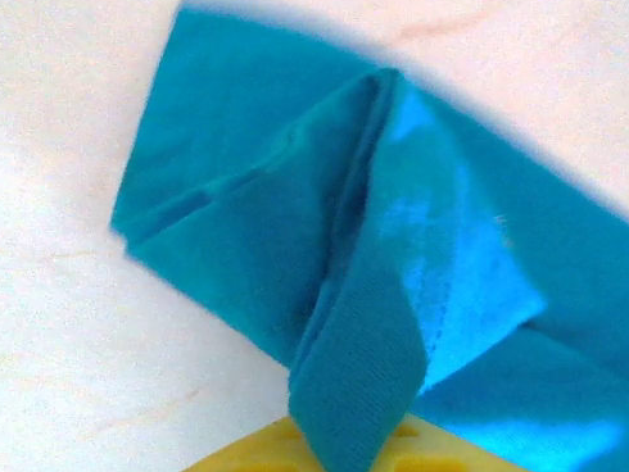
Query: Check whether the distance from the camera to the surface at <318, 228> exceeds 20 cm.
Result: nope
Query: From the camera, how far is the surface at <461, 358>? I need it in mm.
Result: 143 mm
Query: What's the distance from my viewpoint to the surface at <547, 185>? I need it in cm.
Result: 15.6 cm
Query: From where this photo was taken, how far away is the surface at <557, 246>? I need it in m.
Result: 0.154 m
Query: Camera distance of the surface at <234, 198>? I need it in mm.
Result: 140 mm
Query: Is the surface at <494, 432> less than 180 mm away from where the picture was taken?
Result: yep
